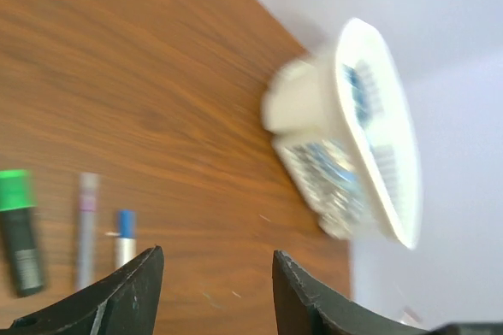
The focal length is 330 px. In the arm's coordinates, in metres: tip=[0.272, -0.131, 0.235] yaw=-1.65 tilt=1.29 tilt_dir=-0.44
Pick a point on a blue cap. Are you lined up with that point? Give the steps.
Blue cap: at (125, 215)
Spot straight below the gripper: (30, 274)
Error right in the picture ≈ 0.085 m
Error up in the picture ≈ 0.066 m
Picture right, in the arm's axes = (cos(yaw), sin(yaw)) = (cos(-1.65), sin(-1.65)) = (-0.079, -0.997)
Picture up, in the arm's axes = (-sin(yaw), cos(yaw)) = (0.997, -0.079)
Move = error right × picture right + error up × picture up = 0.085 × (-0.079, -0.997) + 0.066 × (0.997, -0.079) = (0.059, -0.090) m
New position = tip + move = (0.272, -0.131) + (0.059, -0.090) = (0.331, -0.221) m
Length of the move = √(0.059² + (-0.090)²) = 0.108 m
Lined up (within 0.02 m)? 0.108 ≥ 0.02, so no
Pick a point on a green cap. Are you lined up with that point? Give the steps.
Green cap: at (9, 186)
Spot straight below the gripper: (30, 274)
Error right in the picture ≈ -0.027 m
Error up in the picture ≈ 0.068 m
Picture right, in the arm's axes = (cos(yaw), sin(yaw)) = (cos(-1.65), sin(-1.65)) = (-0.079, -0.997)
Picture up, in the arm's axes = (-sin(yaw), cos(yaw)) = (0.997, -0.079)
Move = error right × picture right + error up × picture up = -0.027 × (-0.079, -0.997) + 0.068 × (0.997, -0.079) = (0.070, 0.022) m
New position = tip + move = (0.272, -0.131) + (0.070, 0.022) = (0.342, -0.109) m
Length of the move = √(0.070² + 0.022²) = 0.073 m
Lined up (within 0.02 m)? 0.073 ≥ 0.02, so no
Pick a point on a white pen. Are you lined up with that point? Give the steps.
White pen: at (125, 243)
Spot straight below the gripper: (30, 274)
Error right in the picture ≈ 0.088 m
Error up in the picture ≈ 0.036 m
Picture right, in the arm's axes = (cos(yaw), sin(yaw)) = (cos(-1.65), sin(-1.65)) = (-0.079, -0.997)
Picture up, in the arm's axes = (-sin(yaw), cos(yaw)) = (0.997, -0.079)
Move = error right × picture right + error up × picture up = 0.088 × (-0.079, -0.997) + 0.036 × (0.997, -0.079) = (0.029, -0.091) m
New position = tip + move = (0.272, -0.131) + (0.029, -0.091) = (0.301, -0.222) m
Length of the move = √(0.029² + (-0.091)²) = 0.096 m
Lined up (within 0.02 m)? 0.096 ≥ 0.02, so no
